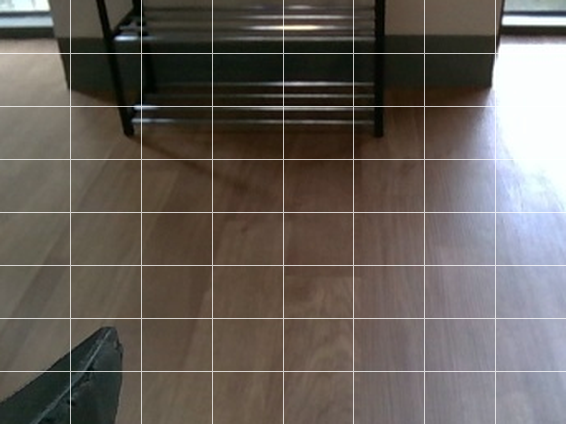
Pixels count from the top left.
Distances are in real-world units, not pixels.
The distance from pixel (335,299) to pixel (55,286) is 390 mm.
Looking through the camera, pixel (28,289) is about 940 mm away.
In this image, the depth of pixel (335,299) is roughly 892 mm.
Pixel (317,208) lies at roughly 1067 mm from the camera.
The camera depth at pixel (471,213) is 1031 mm.
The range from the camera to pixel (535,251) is 943 mm.
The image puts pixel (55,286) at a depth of 943 mm.
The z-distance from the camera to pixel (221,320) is 871 mm.
